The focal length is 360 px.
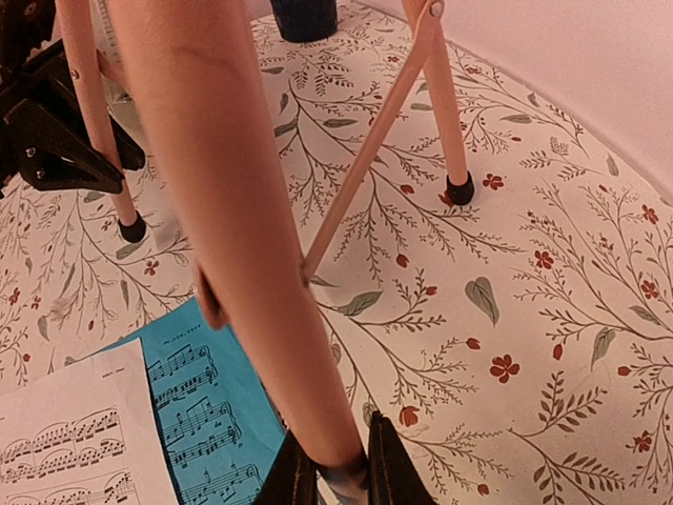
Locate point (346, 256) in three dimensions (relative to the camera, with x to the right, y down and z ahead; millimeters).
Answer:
(5, 4, 235)

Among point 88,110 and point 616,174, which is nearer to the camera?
point 88,110

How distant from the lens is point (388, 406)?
179 mm

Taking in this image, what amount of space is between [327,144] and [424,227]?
117 millimetres

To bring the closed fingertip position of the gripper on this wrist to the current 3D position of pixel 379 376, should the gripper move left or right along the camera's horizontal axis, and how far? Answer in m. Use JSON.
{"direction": "right", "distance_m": 0.021}

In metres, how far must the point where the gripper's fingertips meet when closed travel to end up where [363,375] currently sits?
0.099

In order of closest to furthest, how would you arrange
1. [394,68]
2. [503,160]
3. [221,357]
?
[221,357] → [503,160] → [394,68]

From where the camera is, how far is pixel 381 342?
200 millimetres

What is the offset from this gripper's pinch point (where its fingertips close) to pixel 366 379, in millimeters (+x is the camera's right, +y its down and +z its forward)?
(14, 19, 96)

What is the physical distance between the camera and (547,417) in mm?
160

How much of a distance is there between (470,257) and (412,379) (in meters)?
0.088

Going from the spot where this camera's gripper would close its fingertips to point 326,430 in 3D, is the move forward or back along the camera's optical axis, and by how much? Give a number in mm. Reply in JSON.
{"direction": "back", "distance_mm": 29}

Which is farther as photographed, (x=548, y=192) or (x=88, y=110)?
(x=548, y=192)

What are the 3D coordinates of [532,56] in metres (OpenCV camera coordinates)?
(0.219, -0.218, 0.321)

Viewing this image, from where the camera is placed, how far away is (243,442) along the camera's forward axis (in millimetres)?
175

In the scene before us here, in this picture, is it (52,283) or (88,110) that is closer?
(88,110)

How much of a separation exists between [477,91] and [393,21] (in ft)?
0.700

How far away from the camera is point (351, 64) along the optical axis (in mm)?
375

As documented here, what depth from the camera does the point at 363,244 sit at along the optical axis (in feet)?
0.781

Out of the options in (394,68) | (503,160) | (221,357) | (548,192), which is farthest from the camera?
(394,68)

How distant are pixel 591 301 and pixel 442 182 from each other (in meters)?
0.139

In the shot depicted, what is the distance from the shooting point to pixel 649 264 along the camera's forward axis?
0.196 m

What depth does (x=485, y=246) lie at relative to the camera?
0.225 metres

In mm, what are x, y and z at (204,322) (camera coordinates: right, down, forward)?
(-87, 47, 219)

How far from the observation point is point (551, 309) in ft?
0.637

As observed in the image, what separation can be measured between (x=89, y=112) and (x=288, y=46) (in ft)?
1.191

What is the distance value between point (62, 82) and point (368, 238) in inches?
8.53
